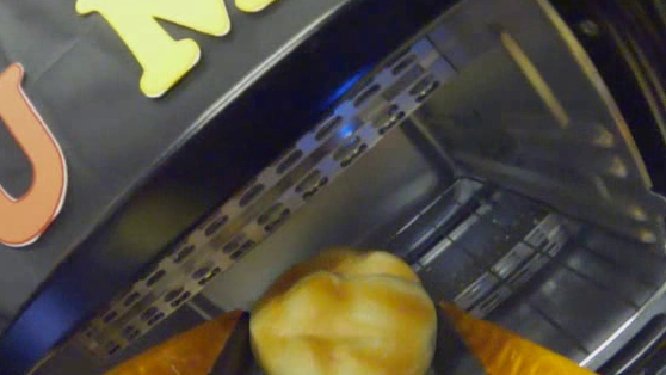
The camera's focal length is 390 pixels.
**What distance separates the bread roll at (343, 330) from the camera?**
11.9 centimetres

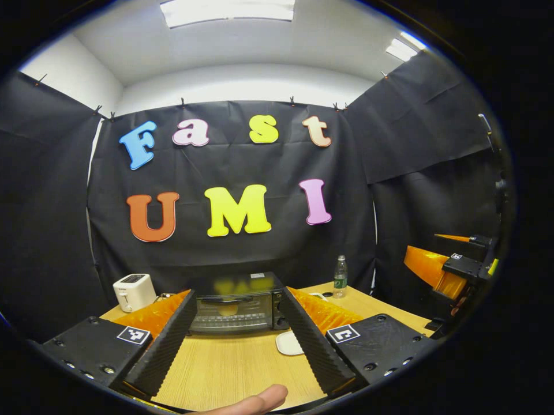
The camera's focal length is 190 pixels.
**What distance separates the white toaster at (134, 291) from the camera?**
46.4 centimetres

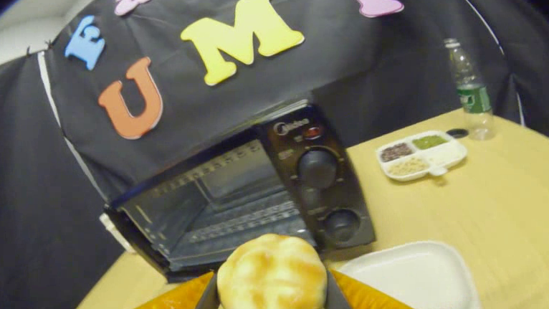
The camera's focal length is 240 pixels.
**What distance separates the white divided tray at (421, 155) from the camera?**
34.3 centimetres

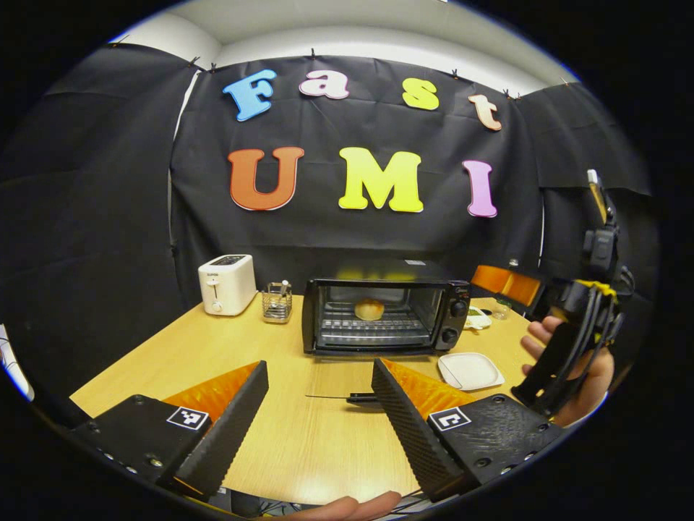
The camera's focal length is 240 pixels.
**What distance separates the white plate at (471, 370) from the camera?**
38.1 centimetres

